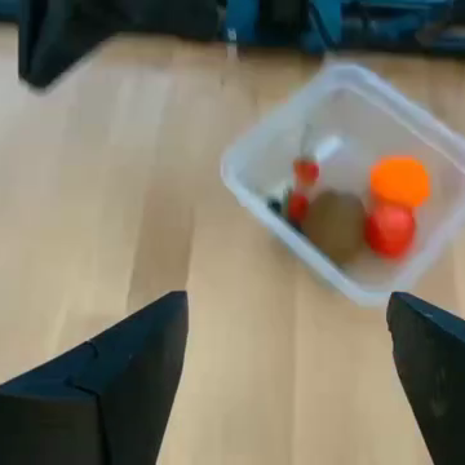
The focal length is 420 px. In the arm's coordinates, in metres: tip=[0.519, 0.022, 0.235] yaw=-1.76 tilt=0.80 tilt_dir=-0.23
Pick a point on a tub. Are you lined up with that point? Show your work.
Tub: at (253, 154)
Spot straight below the gripper: (252, 396)
Offset right in the picture: about -0.001 m
Offset up in the picture: about 0.179 m
Picture right, in the arm's axes = (cos(yaw), sin(yaw)) = (cos(-1.76), sin(-1.76)) = (-0.188, -0.982)
Picture up, in the arm's axes = (-sin(yaw), cos(yaw)) = (0.982, -0.188)
Move = offset right * picture right + offset up * picture up = -0.001 * (-0.188, -0.982) + 0.179 * (0.982, -0.188) = (0.176, -0.033) m
Goal = tip + move = (0.519, 0.022) + (0.176, -0.033) = (0.695, -0.011) m
Distance to move = sqrt(0.176^2 + (-0.033)^2) = 0.179 m
Lined up (within 0.02 m)? 0.179 >= 0.02, so no
